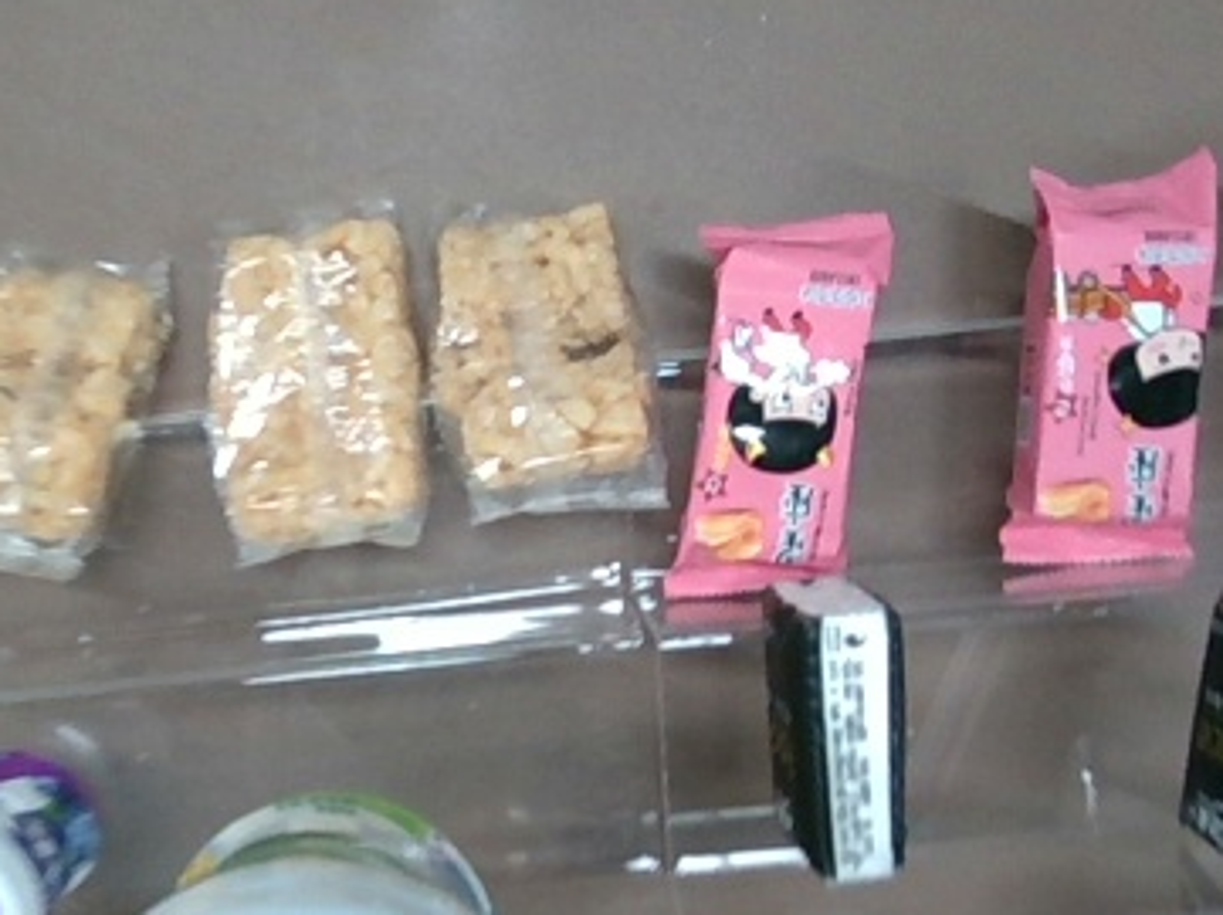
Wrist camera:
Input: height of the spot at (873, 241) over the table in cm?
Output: roughly 5.4 cm
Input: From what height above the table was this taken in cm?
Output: roughly 47.9 cm
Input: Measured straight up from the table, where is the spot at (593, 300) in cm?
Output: roughly 3.5 cm
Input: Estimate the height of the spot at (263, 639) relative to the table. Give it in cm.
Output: roughly 0.0 cm
